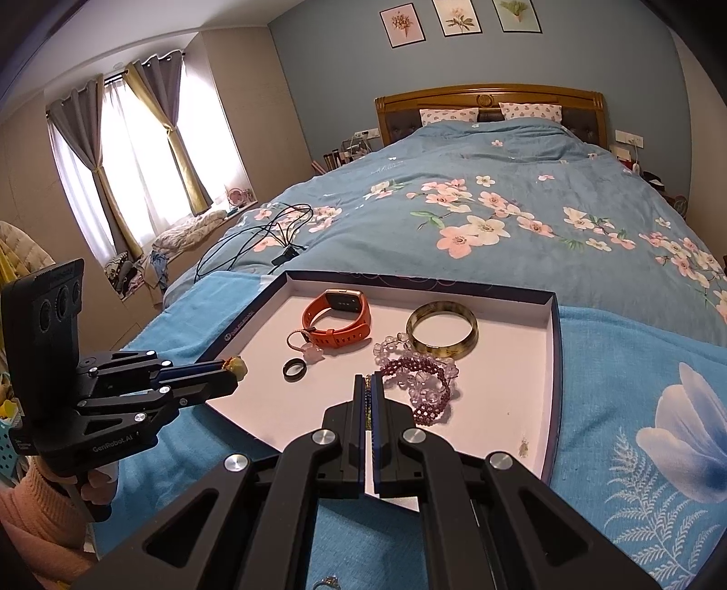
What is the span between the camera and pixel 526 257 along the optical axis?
0.392 metres

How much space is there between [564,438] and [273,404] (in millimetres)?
225

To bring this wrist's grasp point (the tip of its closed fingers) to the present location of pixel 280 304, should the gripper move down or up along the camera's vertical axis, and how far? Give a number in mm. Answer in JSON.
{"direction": "up", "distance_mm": 49}

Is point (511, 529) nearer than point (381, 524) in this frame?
Yes

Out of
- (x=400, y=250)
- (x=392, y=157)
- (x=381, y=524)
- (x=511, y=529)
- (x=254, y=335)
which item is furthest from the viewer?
(x=392, y=157)

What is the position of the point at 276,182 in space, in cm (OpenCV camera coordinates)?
(-84.7, -126.9, 237.3)

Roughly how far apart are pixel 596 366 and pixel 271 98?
9.883ft

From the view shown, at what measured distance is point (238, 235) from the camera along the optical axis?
2.971 ft

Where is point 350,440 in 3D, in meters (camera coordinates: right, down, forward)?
(-0.005, 0.038, 0.079)

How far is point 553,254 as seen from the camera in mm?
386

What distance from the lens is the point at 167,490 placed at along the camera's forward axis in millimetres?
162

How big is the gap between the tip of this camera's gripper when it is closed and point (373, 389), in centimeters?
2.2

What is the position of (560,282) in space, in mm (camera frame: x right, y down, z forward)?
(284, -46, 333)

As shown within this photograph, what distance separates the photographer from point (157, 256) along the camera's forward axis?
164.8 cm

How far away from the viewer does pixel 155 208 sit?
5.786ft

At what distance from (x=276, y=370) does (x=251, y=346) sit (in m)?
0.059

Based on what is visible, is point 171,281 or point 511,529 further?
point 171,281

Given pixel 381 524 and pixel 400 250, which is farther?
pixel 400 250

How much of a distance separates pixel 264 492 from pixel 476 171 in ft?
3.047

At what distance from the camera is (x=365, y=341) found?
0.824 feet

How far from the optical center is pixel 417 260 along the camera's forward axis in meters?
0.452

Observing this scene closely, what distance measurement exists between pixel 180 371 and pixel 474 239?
0.460 metres

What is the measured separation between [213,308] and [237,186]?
94.25 inches

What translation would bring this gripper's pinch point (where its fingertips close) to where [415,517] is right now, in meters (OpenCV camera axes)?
(0.028, 0.082, 0.000)

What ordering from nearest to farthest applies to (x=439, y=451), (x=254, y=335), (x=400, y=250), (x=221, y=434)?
1. (x=439, y=451)
2. (x=221, y=434)
3. (x=254, y=335)
4. (x=400, y=250)

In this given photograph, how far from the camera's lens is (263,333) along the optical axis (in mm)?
297

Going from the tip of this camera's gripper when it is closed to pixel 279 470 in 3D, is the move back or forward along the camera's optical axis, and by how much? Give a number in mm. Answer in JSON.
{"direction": "back", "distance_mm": 66}
